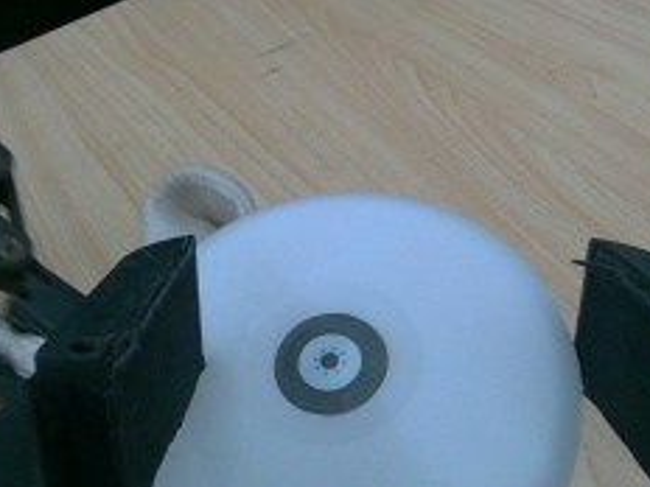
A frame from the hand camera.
The depth at the spot at (589, 326) is 92 mm.
The depth at the spot at (469, 6) is 393 mm.
The depth at the spot at (561, 121) is 310 mm.
The depth at the spot at (102, 410) is 64 mm.
The depth at the spot at (191, 118) is 356 mm.
The depth at the spot at (502, 225) is 271 mm.
The actual distance between the spot at (191, 118) and the spot at (533, 141) is close to 191 mm.
